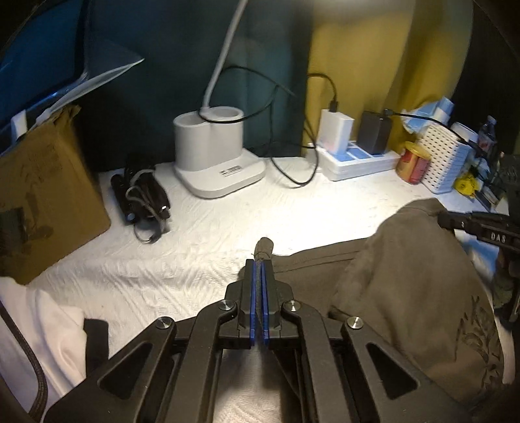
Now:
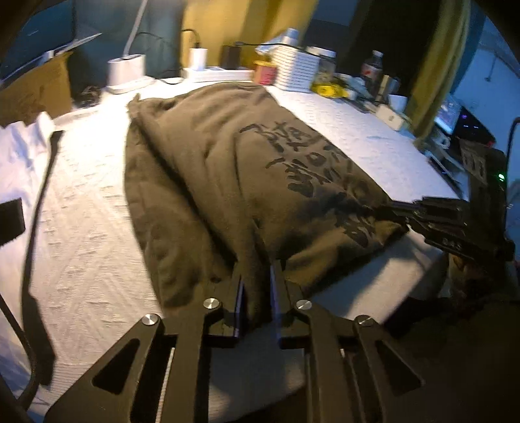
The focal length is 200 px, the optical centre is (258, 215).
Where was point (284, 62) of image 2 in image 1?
[439, 153]
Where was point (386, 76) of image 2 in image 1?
[502, 154]
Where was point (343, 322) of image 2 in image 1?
on the gripper
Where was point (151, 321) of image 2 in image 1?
on the gripper
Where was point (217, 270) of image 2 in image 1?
out of view
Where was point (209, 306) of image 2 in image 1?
on the gripper
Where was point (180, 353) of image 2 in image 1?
on the gripper
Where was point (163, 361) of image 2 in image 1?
on the gripper
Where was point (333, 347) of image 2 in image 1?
on the gripper
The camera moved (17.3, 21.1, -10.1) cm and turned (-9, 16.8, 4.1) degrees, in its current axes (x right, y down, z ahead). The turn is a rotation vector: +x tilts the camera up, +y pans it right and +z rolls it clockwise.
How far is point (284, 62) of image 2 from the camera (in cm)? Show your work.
In image 1: (439, 153)
Lens distortion: too large to triangulate
Depth: about 38.8 cm
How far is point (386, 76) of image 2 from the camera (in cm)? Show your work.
In image 1: (502, 154)
Lens distortion: too large to triangulate
Depth: about 46.3 cm
